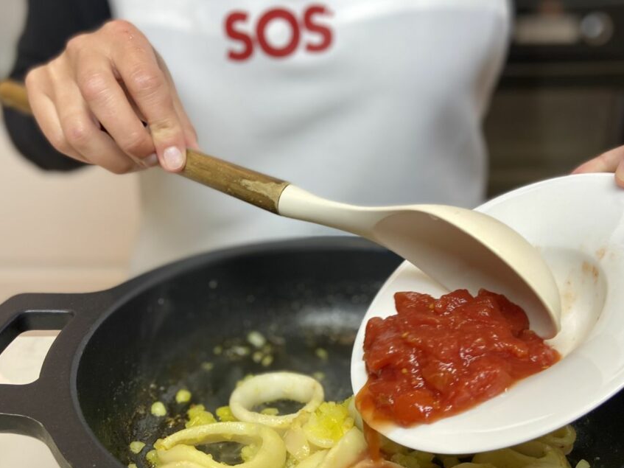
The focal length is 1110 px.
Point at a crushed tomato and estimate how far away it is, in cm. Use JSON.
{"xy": [446, 354], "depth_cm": 49.4}
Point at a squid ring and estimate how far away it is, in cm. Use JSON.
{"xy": [228, 433], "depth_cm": 54.5}
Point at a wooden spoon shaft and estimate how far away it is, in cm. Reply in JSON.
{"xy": [194, 163], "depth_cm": 54.6}
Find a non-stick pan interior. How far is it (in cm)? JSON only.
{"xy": [293, 330], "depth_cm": 66.1}
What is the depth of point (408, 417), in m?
0.487
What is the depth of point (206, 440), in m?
0.552
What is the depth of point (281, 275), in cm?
66.7
